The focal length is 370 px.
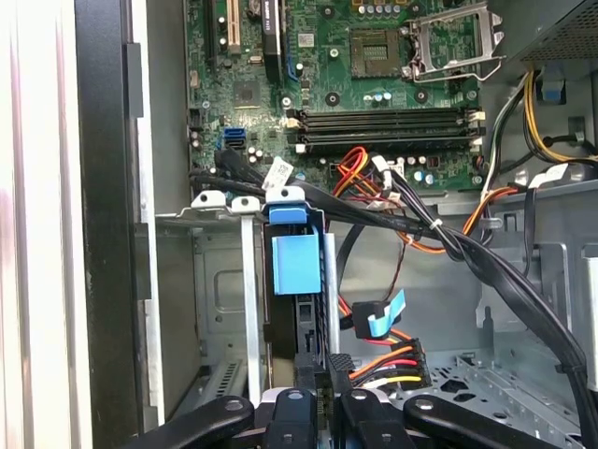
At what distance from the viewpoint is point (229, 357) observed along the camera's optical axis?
1.040ft

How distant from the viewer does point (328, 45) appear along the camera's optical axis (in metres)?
0.312

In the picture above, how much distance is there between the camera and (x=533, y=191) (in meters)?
0.241

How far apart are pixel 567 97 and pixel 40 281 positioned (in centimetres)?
49.1

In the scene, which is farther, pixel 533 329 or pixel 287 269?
pixel 533 329

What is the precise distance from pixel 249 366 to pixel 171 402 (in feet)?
0.276

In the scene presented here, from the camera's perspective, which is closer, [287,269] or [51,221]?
[287,269]

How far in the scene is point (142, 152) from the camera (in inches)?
6.12

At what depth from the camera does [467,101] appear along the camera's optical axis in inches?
12.33

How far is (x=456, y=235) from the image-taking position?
9.95 inches

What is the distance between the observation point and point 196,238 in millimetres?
319

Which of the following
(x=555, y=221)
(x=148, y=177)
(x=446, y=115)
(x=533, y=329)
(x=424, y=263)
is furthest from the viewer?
(x=424, y=263)

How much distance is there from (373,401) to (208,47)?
29.6cm

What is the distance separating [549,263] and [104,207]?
0.865 feet

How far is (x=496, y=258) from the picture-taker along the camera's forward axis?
0.235 meters

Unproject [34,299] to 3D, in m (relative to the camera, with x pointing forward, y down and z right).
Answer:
(0.320, 0.062, -0.229)

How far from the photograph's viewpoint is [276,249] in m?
0.165

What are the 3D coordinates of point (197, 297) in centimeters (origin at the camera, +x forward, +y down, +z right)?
(31.7, 5.9, -8.5)

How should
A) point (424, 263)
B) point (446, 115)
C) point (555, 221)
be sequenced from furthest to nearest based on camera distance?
point (424, 263) > point (446, 115) > point (555, 221)

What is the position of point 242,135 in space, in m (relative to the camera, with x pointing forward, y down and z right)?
(0.300, -0.075, -0.044)

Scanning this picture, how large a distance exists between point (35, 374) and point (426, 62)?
42.7cm

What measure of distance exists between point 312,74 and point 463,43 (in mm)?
132

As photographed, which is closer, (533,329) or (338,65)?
(533,329)
